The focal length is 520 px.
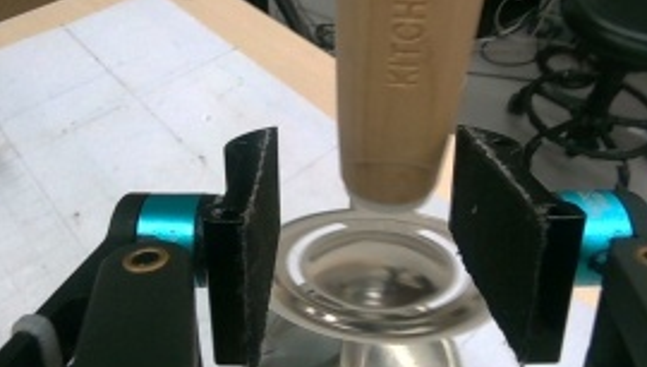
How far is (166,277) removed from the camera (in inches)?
2.56

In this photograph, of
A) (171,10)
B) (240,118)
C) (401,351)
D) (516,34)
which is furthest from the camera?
(516,34)

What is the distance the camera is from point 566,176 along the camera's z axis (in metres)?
1.341

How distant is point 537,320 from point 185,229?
0.054m

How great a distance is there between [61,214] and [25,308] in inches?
3.44

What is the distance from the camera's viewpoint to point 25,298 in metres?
0.396

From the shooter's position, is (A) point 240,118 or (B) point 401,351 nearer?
(B) point 401,351

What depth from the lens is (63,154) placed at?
49.3cm

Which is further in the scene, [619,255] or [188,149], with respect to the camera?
[188,149]

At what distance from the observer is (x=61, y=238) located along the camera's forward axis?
43.1 cm

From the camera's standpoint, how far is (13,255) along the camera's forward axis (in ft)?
1.380

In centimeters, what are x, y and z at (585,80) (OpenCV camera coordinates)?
(73.4, -29.0, 145.1)

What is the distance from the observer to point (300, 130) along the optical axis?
1.671 ft

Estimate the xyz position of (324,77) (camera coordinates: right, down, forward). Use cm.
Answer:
(0.1, -11.7, 56.9)

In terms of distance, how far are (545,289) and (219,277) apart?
4.7cm

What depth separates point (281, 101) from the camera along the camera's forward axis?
1.767 feet

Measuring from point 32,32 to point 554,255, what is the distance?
73.9 centimetres

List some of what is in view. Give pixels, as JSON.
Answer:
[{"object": "wooden handle", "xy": [413, 17]}]
